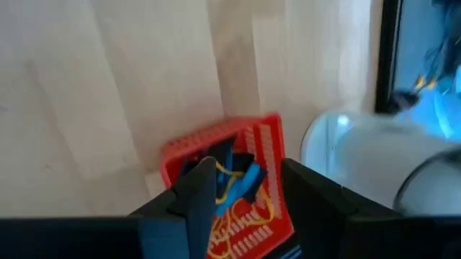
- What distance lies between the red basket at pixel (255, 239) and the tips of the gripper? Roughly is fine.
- approx. 19 cm
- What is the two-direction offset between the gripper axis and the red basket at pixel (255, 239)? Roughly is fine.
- right by 2 cm / down by 16 cm
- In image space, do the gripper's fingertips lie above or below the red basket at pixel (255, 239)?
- above
